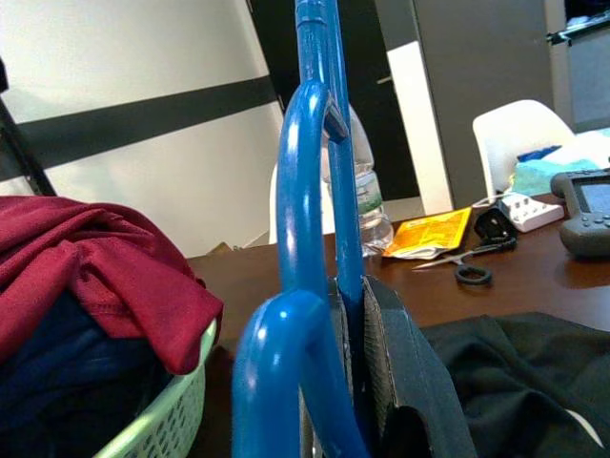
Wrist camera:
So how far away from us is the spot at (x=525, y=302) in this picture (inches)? Approx. 15.2 inches
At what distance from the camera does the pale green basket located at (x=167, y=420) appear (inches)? Approx. 10.6 inches
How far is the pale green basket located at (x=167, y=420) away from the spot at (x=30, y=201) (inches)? Approx. 7.7 inches
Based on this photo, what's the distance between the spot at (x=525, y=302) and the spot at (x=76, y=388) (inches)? Approx. 15.5 inches
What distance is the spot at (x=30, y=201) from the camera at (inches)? Approx. 11.7 inches
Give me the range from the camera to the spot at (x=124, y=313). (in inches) Approx. 9.8 inches
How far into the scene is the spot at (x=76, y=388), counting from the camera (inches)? Approx. 9.2 inches
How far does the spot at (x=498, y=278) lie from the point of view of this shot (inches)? Approx. 17.5 inches
